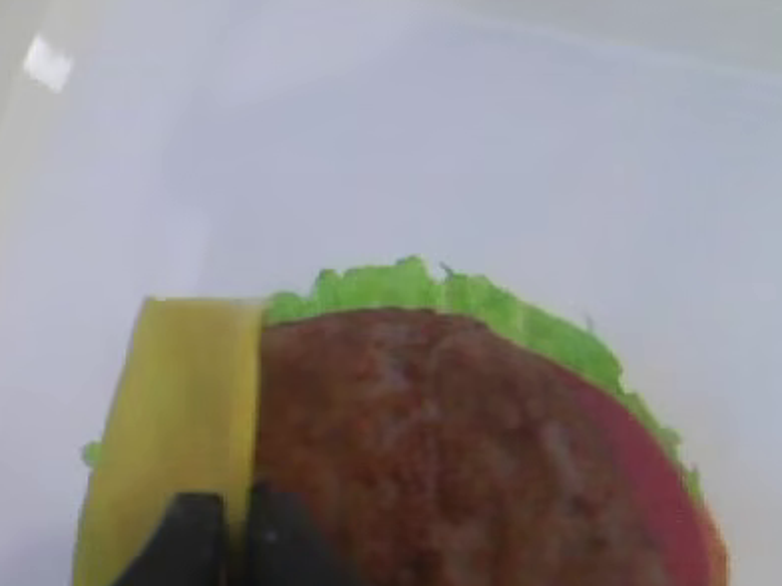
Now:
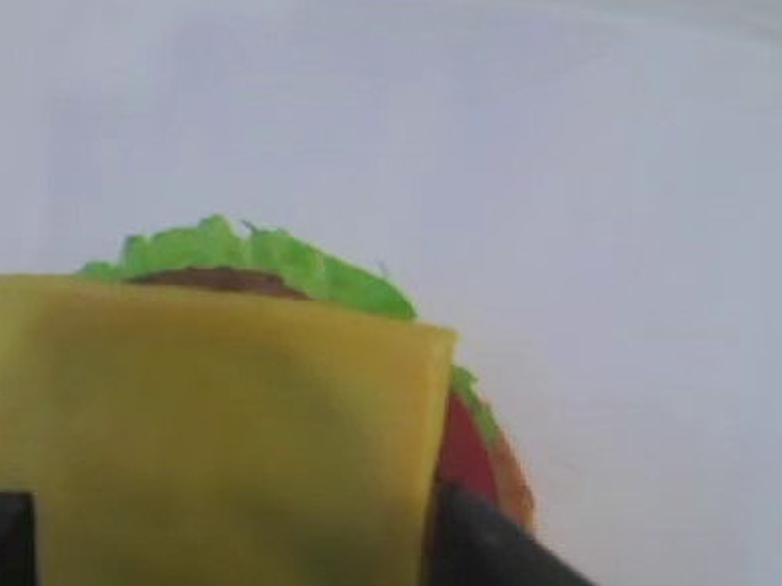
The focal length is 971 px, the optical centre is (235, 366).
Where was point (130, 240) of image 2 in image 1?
[323, 273]
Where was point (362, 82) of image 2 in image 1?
[565, 133]
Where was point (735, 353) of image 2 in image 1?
out of view
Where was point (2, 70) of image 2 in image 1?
[198, 103]
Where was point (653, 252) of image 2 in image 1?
out of view
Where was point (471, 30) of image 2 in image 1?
[688, 88]
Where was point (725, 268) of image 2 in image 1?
out of view
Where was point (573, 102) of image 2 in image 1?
out of view
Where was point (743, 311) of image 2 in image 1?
out of view
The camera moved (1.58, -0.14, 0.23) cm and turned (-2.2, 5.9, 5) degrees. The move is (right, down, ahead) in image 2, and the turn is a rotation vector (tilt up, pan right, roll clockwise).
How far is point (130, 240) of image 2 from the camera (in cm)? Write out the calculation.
Match in image 1: (323, 273)
Lens distortion: small
With the camera's turn undone = (323, 273) rotated by (2.2, -5.9, -5) degrees = (213, 233)
Shift in x = 213 - 130 = 83 px
Pixels from centre = 213 - 235 = -22 px
Depth = (focal length × move right - pixels from centre × move ahead) / shift = (971 × 1.58 - (-22) × 0.23) / 83 = (1534.18 - (-5.06)) / 83 = 1539.24 / 83 = 18.5 cm
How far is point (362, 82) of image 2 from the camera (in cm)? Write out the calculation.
Match in image 1: (565, 133)
Lens distortion: small
With the camera's turn undone = (565, 133) rotated by (2.2, -5.9, -5) degrees = (437, 77)
Shift in x = 437 - 362 = 75 px
Pixels from centre = 437 - 235 = 202 px
Depth = (focal length × move right - pixels from centre × move ahead) / shift = (971 × 1.58 - 202 × 0.23) / 75 = (1534.18 - 46.46) / 75 = 1487.72 / 75 = 19.8 cm
